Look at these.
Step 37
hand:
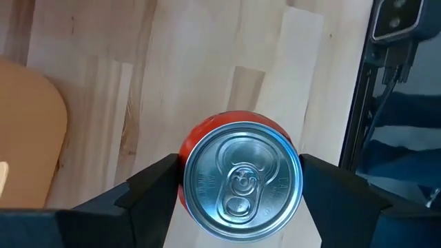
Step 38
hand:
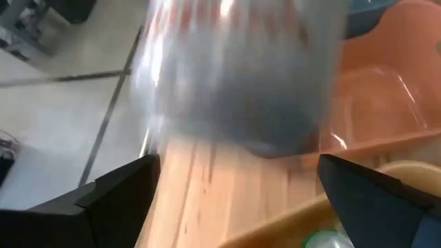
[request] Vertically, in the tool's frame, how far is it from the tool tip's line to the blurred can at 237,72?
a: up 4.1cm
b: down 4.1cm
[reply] a: up 4.1cm
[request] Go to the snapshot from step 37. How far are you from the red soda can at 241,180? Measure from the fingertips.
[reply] 1.5cm
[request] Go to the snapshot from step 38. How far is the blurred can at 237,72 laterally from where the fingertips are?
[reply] Left 0.2cm
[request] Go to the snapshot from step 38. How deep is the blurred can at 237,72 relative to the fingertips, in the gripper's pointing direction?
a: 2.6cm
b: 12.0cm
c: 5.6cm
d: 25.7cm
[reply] a: 2.6cm
